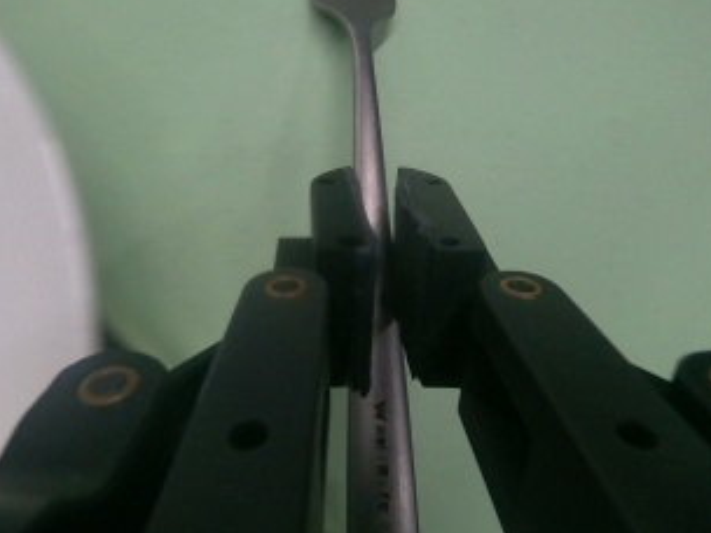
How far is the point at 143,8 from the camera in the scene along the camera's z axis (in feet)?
0.417

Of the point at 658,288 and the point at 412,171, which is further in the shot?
the point at 658,288

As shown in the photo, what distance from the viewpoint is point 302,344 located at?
0.066 meters

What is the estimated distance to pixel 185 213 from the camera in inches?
4.85

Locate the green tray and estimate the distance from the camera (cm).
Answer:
(606,134), 15.3 cm

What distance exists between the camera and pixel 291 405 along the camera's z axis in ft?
0.184

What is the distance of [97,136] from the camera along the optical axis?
0.399ft

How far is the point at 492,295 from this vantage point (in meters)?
0.077

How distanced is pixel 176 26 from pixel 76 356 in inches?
3.47

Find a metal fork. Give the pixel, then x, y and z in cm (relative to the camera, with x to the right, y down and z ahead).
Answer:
[368,111], at (0.3, -3.6, 11.8)

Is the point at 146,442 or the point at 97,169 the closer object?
the point at 146,442

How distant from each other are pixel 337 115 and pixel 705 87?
0.122 metres

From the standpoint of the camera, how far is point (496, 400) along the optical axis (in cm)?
7.4

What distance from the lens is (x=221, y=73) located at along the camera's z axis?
129 mm

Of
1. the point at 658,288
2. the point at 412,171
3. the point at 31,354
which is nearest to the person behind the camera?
the point at 31,354

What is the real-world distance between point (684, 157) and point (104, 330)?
6.78 inches

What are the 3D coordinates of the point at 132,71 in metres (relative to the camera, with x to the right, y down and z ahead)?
(-0.056, -0.049, 0.125)

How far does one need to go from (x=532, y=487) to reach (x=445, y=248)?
0.036m

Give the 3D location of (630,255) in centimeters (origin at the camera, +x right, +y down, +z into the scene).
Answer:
(8.0, -0.3, 14.9)
